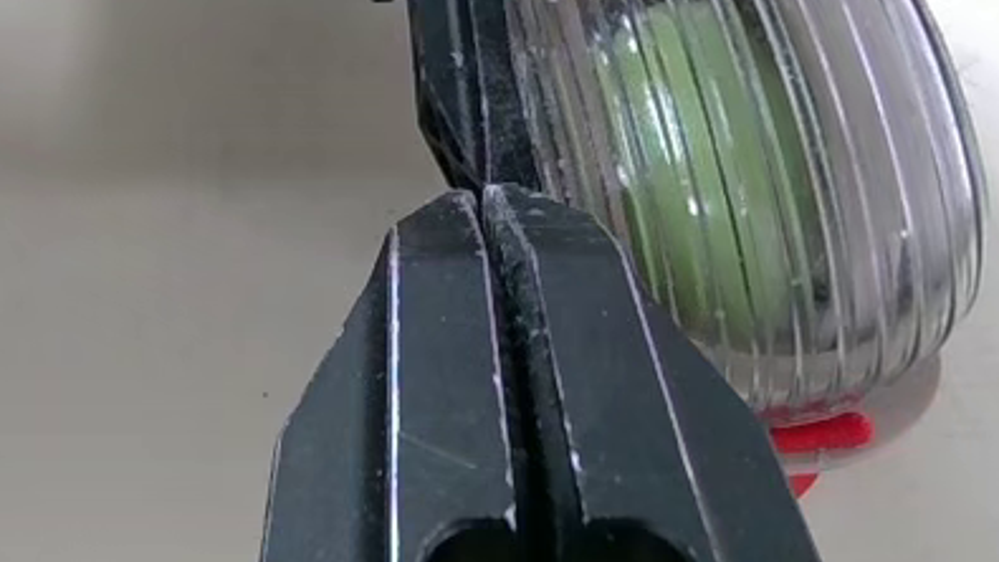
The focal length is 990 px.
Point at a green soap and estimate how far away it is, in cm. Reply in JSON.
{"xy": [701, 208], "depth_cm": 9.9}
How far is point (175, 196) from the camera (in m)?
0.216
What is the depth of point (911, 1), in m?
0.102
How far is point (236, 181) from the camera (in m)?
0.218
